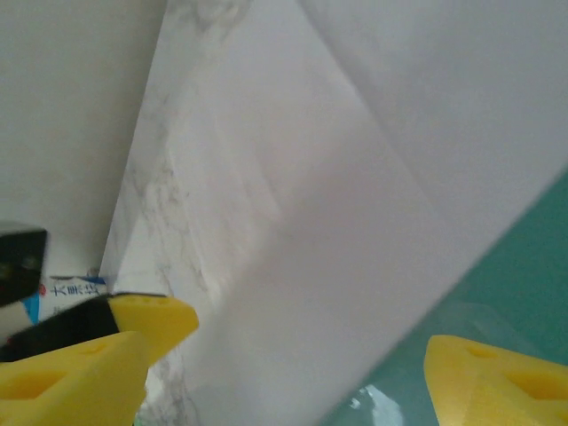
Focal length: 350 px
Of the spot at x=441, y=46 and the spot at x=117, y=114, the camera is farther from the spot at x=117, y=114.
The range from the camera to the spot at x=276, y=63 is 10.1 inches.
Comparing how far the spot at x=136, y=390 and the spot at x=286, y=405 are from the camera, the nearer is the spot at x=136, y=390.
Straight-line distance, the spot at x=136, y=390 to the spot at x=117, y=114: 19.0 inches.
For the spot at x=360, y=290 versus the spot at x=265, y=159, closer to the camera is the spot at x=360, y=290.
